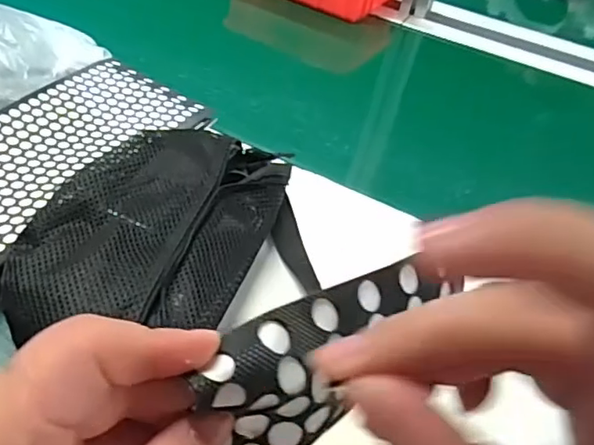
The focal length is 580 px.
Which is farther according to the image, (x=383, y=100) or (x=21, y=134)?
(x=383, y=100)

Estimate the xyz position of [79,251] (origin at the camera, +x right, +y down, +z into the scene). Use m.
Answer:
(-0.147, 0.020, 0.375)

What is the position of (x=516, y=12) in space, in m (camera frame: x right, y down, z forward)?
(0.405, -0.394, 1.112)

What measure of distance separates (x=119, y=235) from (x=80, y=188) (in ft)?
0.197

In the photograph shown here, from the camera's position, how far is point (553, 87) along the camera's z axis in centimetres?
141.3

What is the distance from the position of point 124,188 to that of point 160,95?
180 millimetres

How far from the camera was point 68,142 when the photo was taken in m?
0.494

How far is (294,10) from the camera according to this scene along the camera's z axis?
0.885m

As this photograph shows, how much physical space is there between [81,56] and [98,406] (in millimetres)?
509

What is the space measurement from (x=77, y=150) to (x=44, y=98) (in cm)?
7.2

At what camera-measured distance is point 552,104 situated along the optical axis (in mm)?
1433

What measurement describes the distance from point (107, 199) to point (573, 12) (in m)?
1.313

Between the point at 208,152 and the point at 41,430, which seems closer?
the point at 41,430

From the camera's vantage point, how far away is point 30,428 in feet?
0.406

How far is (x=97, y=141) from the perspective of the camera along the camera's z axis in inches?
19.87

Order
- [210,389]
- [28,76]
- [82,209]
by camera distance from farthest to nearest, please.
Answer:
[28,76]
[82,209]
[210,389]

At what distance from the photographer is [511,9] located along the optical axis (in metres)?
1.120

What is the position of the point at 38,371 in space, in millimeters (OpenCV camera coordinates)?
(-60, 35, 128)

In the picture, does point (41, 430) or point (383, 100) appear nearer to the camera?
point (41, 430)

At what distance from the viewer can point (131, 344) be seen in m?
0.144

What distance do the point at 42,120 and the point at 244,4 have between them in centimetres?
51.6

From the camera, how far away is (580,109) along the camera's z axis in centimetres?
136.3

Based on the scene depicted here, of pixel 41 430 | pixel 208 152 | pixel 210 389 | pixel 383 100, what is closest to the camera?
pixel 41 430
